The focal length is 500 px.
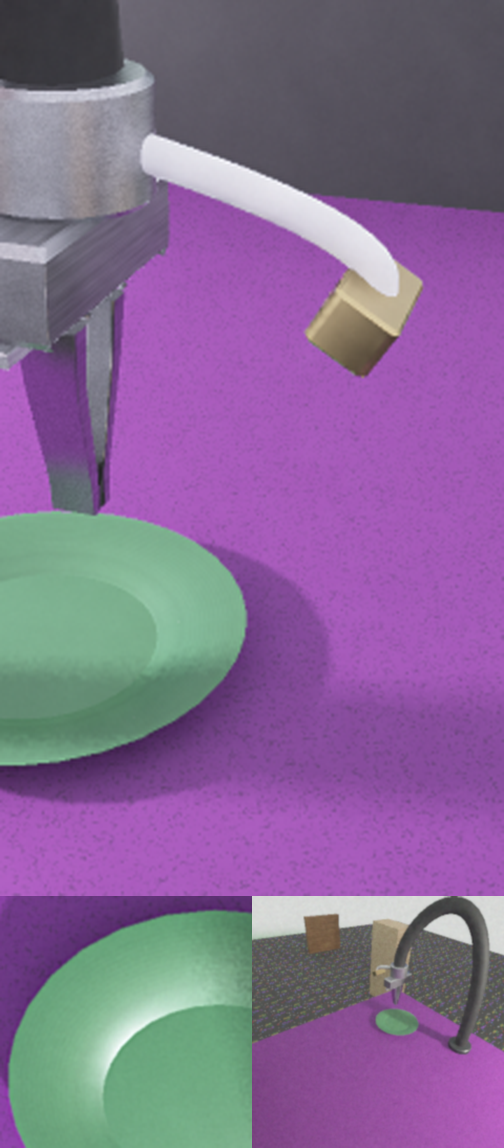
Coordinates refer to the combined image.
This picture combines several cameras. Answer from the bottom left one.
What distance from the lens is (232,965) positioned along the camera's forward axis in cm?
17.6

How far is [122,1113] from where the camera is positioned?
0.749 feet

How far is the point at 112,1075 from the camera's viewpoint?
0.219m

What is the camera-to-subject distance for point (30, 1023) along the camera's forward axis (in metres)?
0.200
